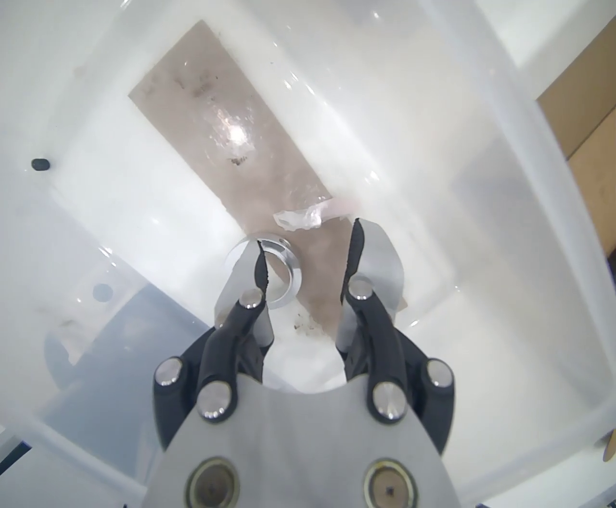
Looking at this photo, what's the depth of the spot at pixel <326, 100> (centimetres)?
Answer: Close to 12.6 centimetres.
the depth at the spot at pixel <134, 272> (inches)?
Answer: 6.3 inches, roughly.
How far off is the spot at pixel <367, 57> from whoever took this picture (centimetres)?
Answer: Depth: 11.9 centimetres.
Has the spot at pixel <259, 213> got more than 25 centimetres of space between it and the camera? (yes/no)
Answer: No
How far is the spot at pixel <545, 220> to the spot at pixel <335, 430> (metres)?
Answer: Around 0.193 metres.
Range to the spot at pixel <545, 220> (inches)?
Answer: Estimated at 5.8 inches.
